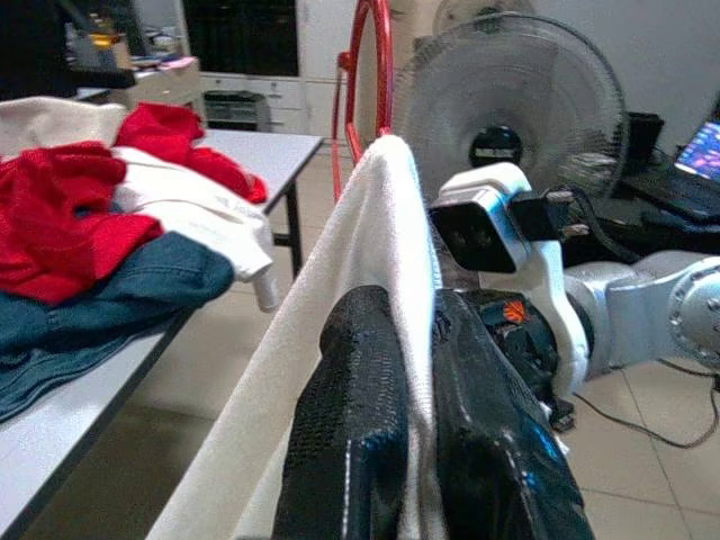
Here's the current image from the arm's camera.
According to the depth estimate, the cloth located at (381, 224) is nine centimetres from the camera.
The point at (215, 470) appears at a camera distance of twelve centimetres.
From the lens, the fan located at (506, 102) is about eighty-seven centimetres away.
